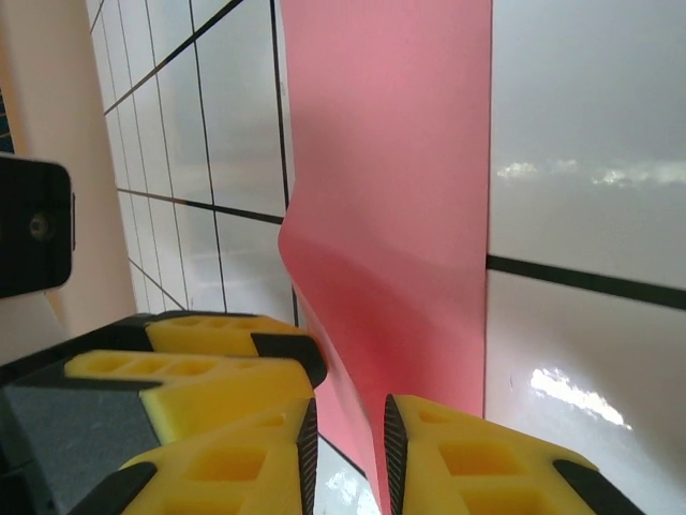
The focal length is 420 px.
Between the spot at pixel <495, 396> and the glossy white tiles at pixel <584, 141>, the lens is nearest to the glossy white tiles at pixel <584, 141>.
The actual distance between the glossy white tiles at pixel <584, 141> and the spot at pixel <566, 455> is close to 58 millimeters.
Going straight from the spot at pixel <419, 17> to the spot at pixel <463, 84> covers 24 millimeters.
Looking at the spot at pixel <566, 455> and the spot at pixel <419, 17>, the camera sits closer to the spot at pixel <566, 455>.
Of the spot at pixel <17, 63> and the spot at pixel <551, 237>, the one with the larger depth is the spot at pixel <17, 63>.
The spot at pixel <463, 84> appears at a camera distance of 103 millimeters.
